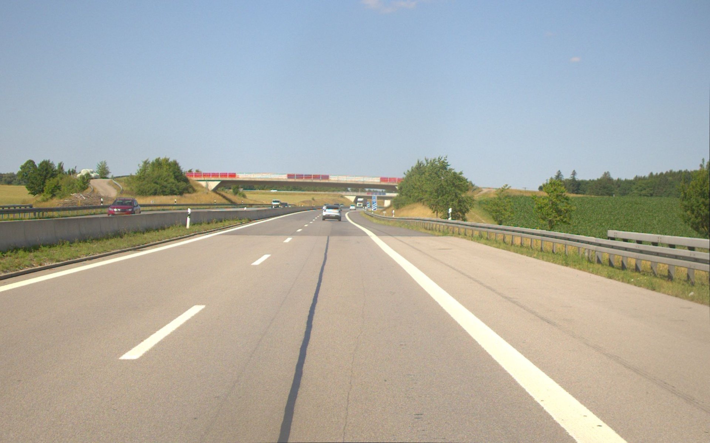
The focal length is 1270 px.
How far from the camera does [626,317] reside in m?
16.7

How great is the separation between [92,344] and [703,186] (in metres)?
69.2

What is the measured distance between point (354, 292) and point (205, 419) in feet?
38.6

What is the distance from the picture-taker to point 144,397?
32.0 ft

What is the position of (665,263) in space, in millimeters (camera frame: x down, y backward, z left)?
(926, -25674, -6333)

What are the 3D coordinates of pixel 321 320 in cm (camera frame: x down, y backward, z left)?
(127, -1562, 38)

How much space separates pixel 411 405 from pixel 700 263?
45.1ft

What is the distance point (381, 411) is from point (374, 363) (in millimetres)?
2684

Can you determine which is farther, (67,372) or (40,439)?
(67,372)

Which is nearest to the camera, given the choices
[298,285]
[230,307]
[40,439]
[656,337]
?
[40,439]

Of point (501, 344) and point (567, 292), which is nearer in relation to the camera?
point (501, 344)

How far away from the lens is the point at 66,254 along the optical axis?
30.6 m

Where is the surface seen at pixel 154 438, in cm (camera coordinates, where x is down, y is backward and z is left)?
(141, -809, 127)

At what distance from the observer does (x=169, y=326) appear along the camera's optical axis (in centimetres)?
1482

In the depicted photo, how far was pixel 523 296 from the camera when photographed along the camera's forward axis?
19813mm

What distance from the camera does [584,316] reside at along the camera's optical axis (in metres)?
16.8

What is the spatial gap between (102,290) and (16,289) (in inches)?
57.3

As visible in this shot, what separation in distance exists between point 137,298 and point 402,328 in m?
5.39

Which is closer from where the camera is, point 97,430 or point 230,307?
point 97,430

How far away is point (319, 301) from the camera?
739 inches

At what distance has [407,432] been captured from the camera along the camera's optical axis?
329 inches

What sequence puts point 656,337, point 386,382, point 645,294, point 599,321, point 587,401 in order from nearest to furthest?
point 587,401 → point 386,382 → point 656,337 → point 599,321 → point 645,294

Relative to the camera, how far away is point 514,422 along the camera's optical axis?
28.8 ft
